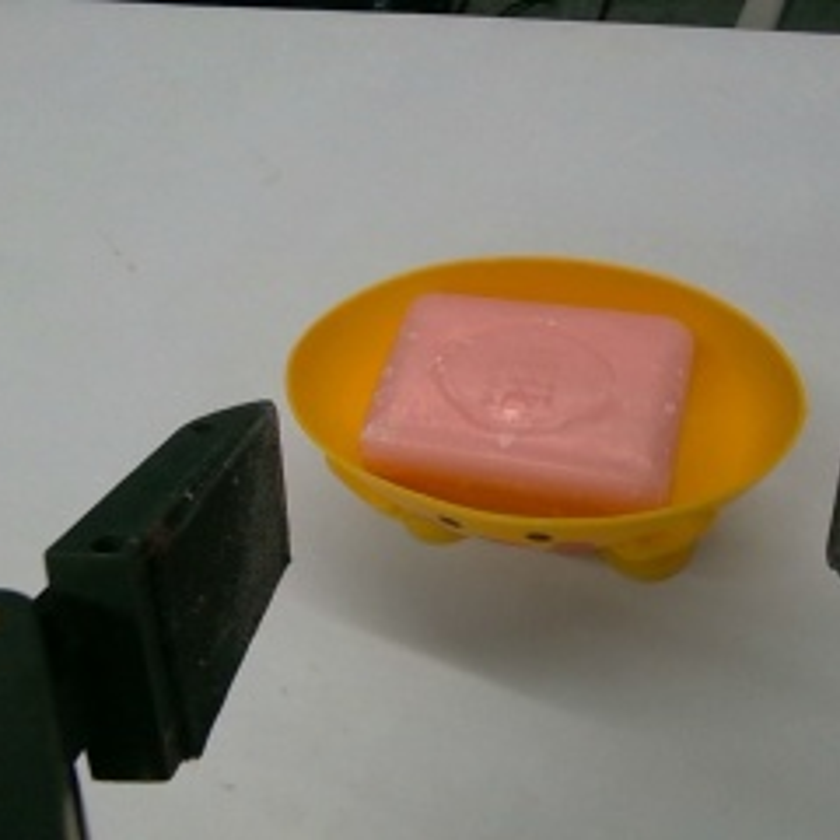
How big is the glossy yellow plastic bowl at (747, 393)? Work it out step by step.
Real size ~ 12.4 cm
Opposite edges: (292, 362), (785, 449)
Apparent size = sqrt((785 - 292)**2 + (449 - 362)**2) = 501 px
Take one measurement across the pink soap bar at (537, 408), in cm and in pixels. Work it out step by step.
Real size ~ 7.2 cm
Opposite edges: (377, 392), (676, 423)
Apparent size = sqrt((676 - 377)**2 + (423 - 392)**2) = 301 px
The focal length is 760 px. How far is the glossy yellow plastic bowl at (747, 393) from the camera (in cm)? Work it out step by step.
Depth = focal length * real size / apparent size = 760 * 12.4 / 501 = 18.8 cm
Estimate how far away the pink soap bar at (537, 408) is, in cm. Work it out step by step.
Depth = focal length * real size / apparent size = 760 * 7.2 / 301 = 18.2 cm
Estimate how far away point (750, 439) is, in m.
0.180
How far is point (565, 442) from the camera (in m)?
0.175
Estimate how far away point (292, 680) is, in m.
0.213
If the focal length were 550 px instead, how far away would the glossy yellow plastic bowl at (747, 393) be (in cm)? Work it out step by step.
Depth = focal length * real size / apparent size = 550 * 12.4 / 501 = 13.6 cm
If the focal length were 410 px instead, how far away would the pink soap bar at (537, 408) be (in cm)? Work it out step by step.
Depth = focal length * real size / apparent size = 410 * 7.2 / 301 = 9.8 cm
